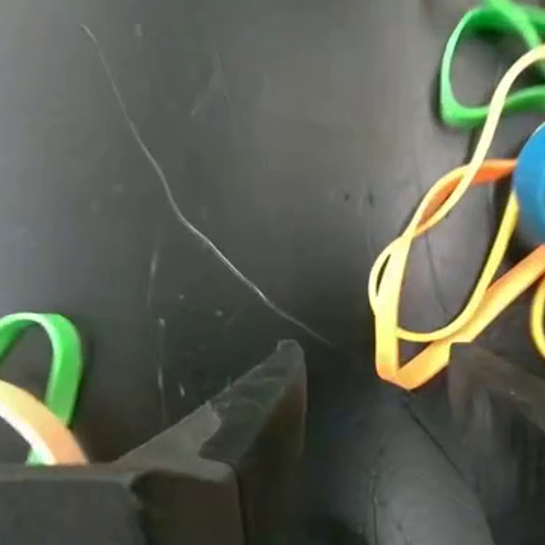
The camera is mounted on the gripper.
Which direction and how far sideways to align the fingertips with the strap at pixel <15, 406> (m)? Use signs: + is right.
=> -0.084
